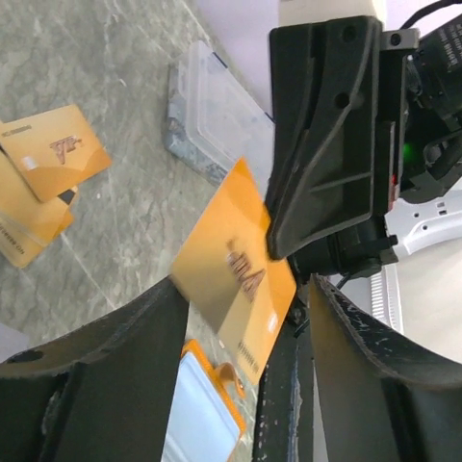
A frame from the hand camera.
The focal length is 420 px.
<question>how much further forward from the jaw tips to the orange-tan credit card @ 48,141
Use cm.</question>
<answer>15.0 cm.</answer>
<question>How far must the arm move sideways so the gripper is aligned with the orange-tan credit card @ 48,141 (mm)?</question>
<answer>Left by 147 mm.</answer>
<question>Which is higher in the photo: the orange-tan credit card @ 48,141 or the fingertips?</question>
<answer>The orange-tan credit card @ 48,141.</answer>
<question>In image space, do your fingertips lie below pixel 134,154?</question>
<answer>Yes.</answer>
